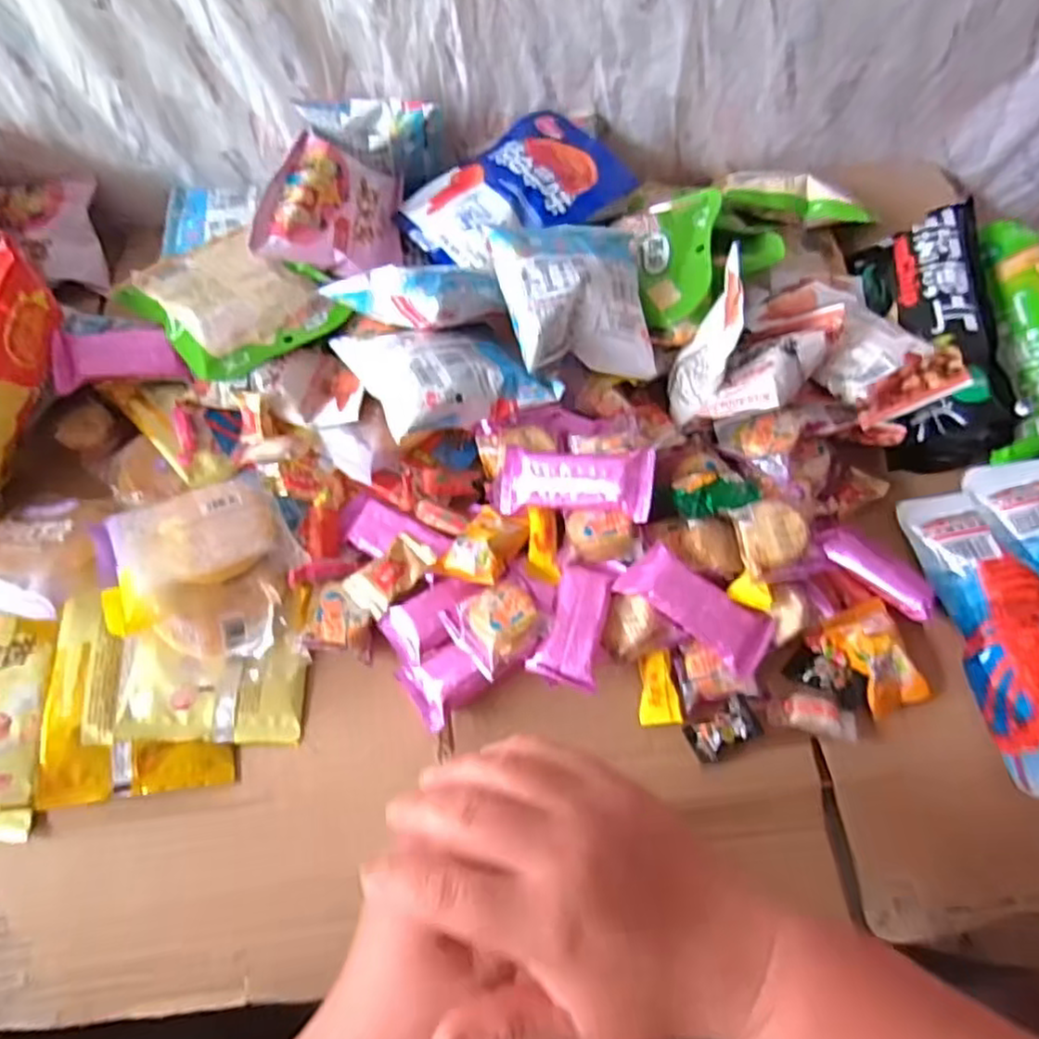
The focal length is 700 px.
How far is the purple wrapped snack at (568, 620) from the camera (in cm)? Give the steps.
Edges: (586, 566), (558, 681)
Actual span ≈ 7.4 cm
Span in the image = √((586 − 558)² + (681 − 566)²) = 118 px
Depth = focal length × actual span / span in the image = 700 × 7.4 / 118 = 43.9 cm
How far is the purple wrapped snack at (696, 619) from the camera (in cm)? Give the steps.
Edges: (629, 565), (763, 660)
Actual span ≈ 10.1 cm
Span in the image = √((763 − 629)² + (660 − 565)²) = 164 px
Depth = focal length × actual span / span in the image = 700 × 10.1 / 164 = 43.1 cm
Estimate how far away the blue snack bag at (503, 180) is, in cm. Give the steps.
Edges: (428, 260), (601, 140)
Actual span ≈ 17.3 cm
Span in the image = √((601 − 428)² + (260 − 140)²) = 211 px
Depth = focal length × actual span / span in the image = 700 × 17.3 / 211 = 57.4 cm
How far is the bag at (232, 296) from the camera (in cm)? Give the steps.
Edges: (112, 298), (350, 316)
Actual span ≈ 18.3 cm
Span in the image = √((350 − 112)² + (316 − 298)²) = 239 px
Depth = focal length × actual span / span in the image = 700 × 18.3 / 239 = 53.6 cm
